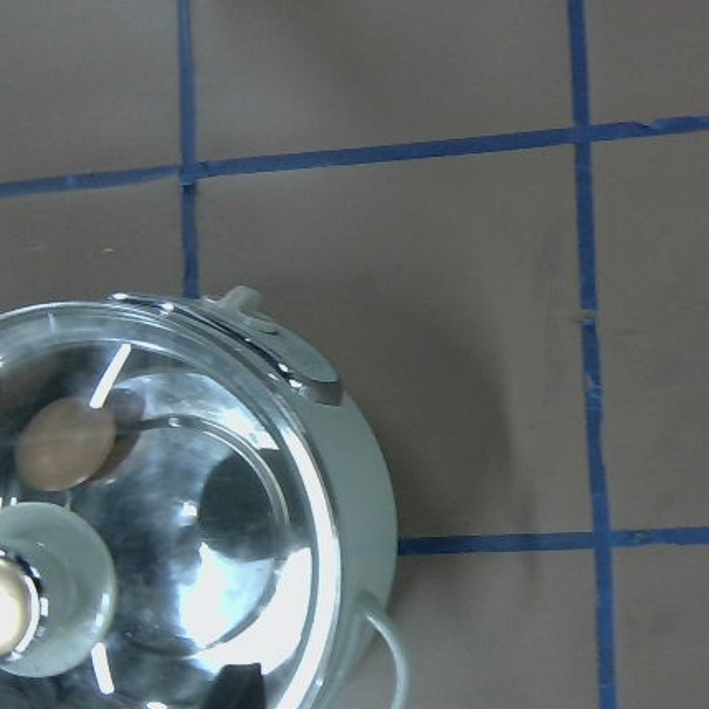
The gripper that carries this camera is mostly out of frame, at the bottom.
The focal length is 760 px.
In the pointing direction, the distance still to close between the jaws and the lid is 10.3 inches.
